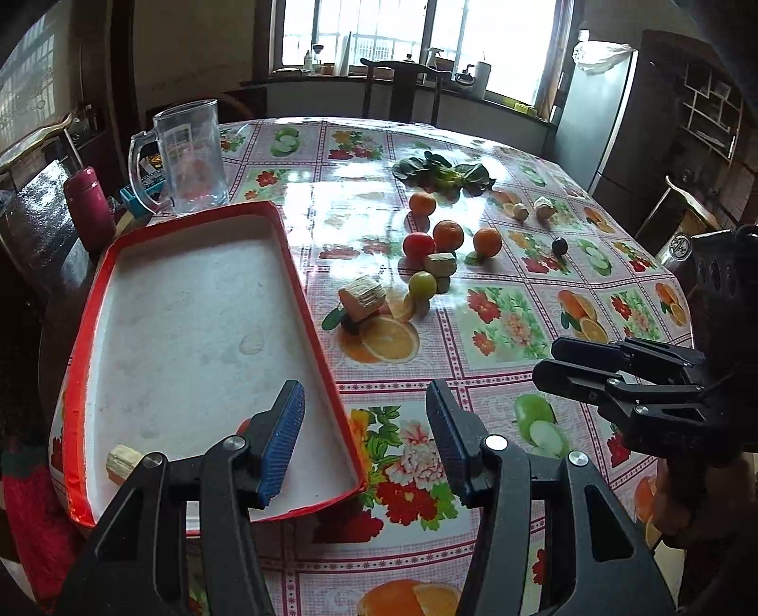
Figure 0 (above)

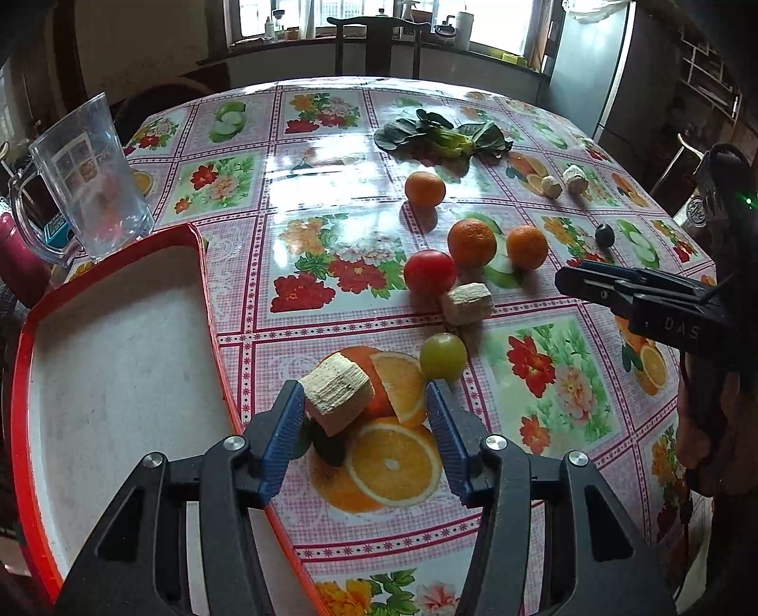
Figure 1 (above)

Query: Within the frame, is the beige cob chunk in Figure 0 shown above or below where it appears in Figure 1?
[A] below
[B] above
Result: B
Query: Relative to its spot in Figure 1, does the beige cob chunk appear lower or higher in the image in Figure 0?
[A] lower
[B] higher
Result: B
